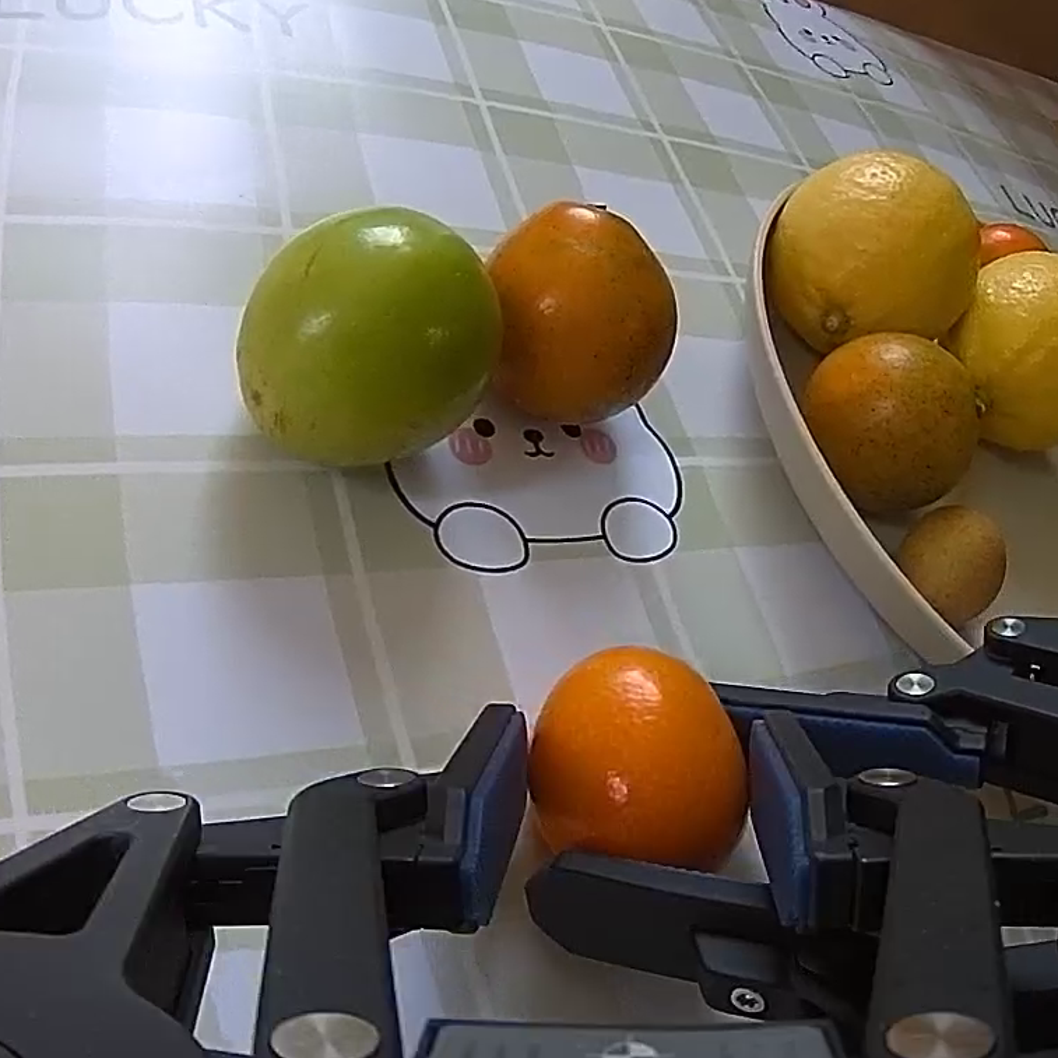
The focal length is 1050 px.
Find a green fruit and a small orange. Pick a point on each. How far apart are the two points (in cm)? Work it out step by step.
Green fruit: at (369, 326), depth ≈ 16.5 cm
Small orange: at (633, 749), depth ≈ 14.5 cm
Offset across the image ≈ 7.6 cm
Depth offset = 16.5 - 14.5 = 2.0 cm
Total distance = √(offset across the image² + depth offset²) = √(7.6² + 2.0²) = 7.9 cm
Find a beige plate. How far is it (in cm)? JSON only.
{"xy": [1037, 496], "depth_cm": 30.4}
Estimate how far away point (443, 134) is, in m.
0.26
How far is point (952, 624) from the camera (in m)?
0.23
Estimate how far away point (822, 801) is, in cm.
11.5
